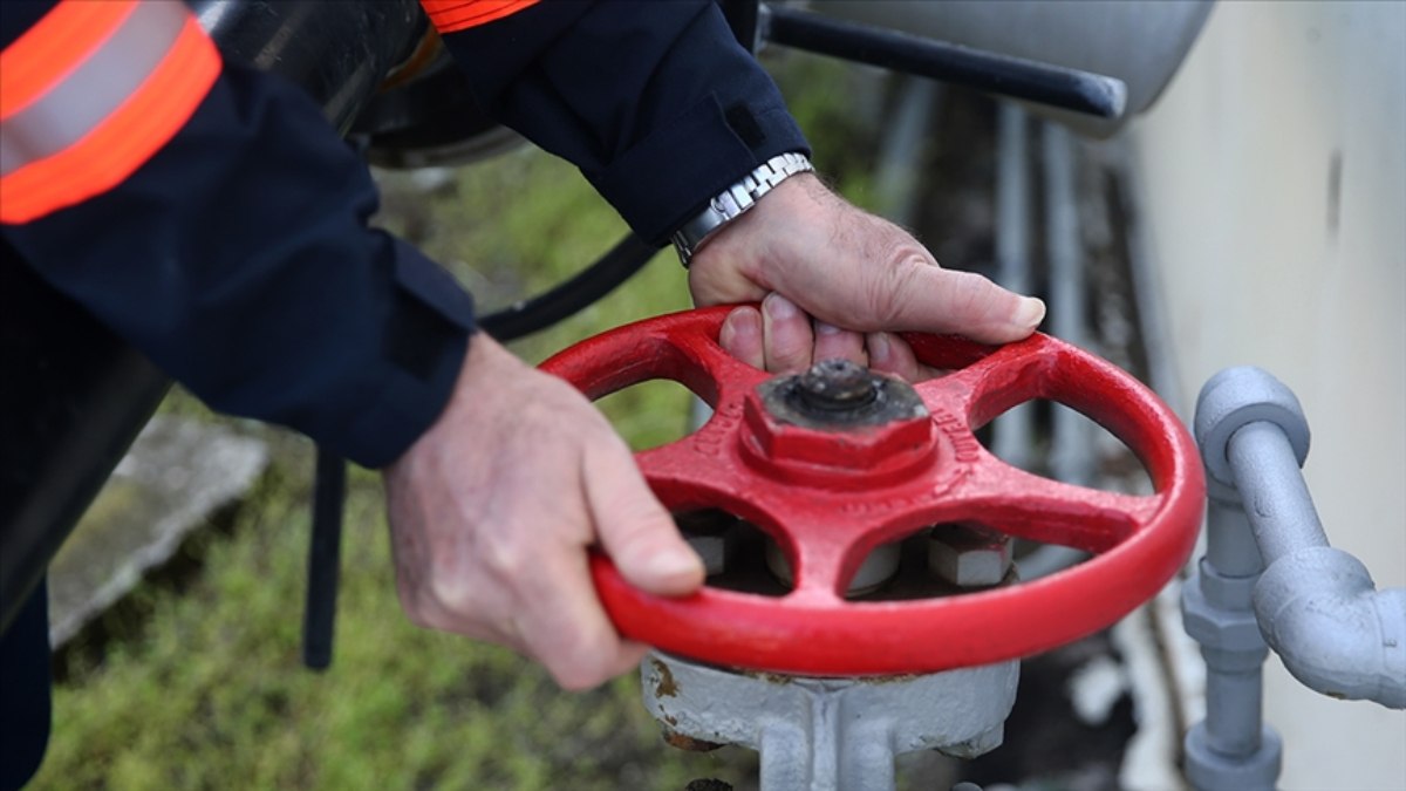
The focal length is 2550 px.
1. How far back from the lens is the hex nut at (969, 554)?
About 38.6 in.
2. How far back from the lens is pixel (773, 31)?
About 53.1 in.
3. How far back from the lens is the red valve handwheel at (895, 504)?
About 36.6 in.
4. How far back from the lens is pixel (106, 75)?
About 35.0 in.
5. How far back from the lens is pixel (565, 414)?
About 36.0 in.
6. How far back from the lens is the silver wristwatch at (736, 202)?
About 43.3 in.
